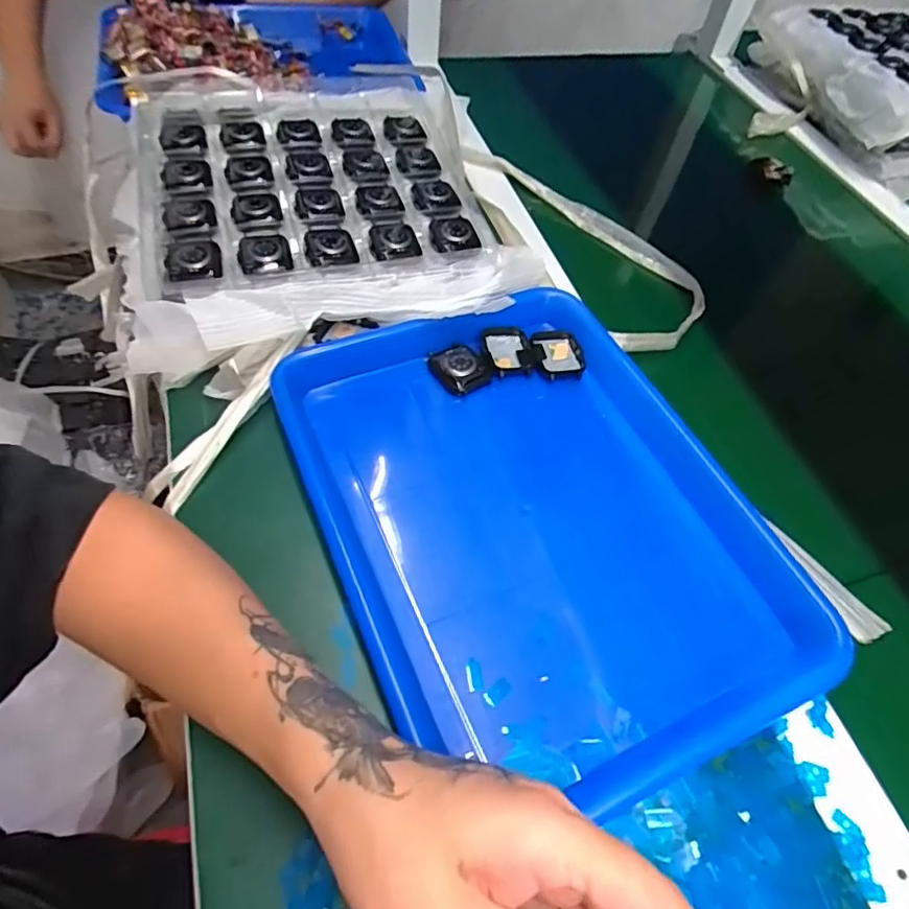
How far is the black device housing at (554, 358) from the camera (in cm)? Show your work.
Edge pixels: (532, 355), (583, 355)
Physical size ≈ 4.0 cm
Size in the image = 583 − 532 = 51 px
Focal length ≈ 580 px
Distance = focal length × physical size / size in the image = 580 × 4.0 / 51 = 45.5 cm
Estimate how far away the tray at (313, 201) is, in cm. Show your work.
Edge pixels: (138, 196), (461, 155)
Physical size ≈ 30.2 cm
Size in the image = √((461 − 138)² + (196 − 155)²) = 326 px
Distance = focal length × physical size / size in the image = 580 × 30.2 / 326 = 53.7 cm
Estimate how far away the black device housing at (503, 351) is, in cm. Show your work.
Edge pixels: (502, 328), (502, 375)
Physical size ≈ 3.7 cm
Size in the image = 375 − 328 = 47 px
Distance = focal length × physical size / size in the image = 580 × 3.7 / 47 = 45.7 cm
